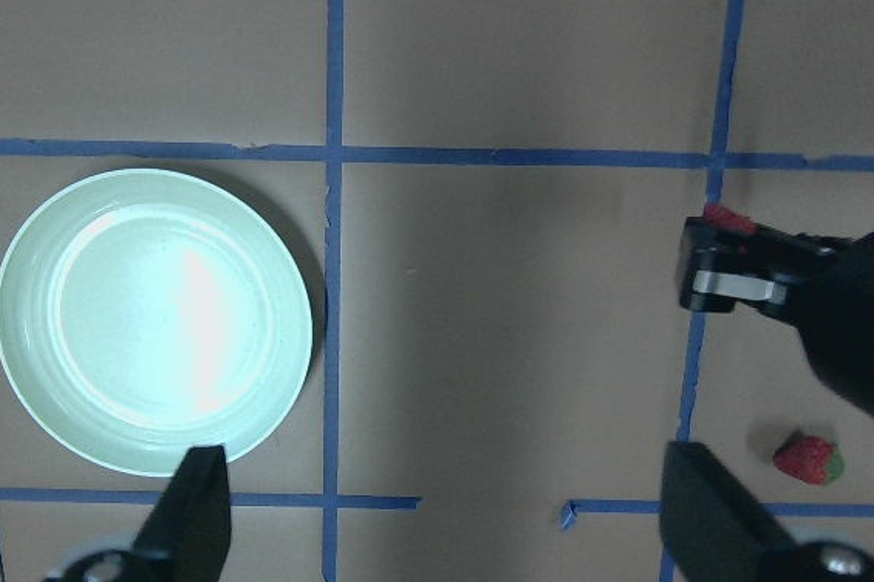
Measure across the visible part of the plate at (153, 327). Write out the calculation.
True span ≈ 19.7 cm
Opposite edges: (1, 357), (301, 283)
Apparent span = sqrt((301 - 1)^2 + (357 - 283)^2) = 309 px
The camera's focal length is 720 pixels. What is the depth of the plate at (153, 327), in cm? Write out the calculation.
Distance from the camera = focal length * true span / apparent span = 720 * 19.7 / 309 = 45.9 cm
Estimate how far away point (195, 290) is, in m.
0.465
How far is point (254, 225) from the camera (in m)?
0.446
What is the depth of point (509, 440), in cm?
49.0
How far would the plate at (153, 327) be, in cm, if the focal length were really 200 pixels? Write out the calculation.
Distance from the camera = focal length * true span / apparent span = 200 * 19.7 / 309 = 12.8 cm
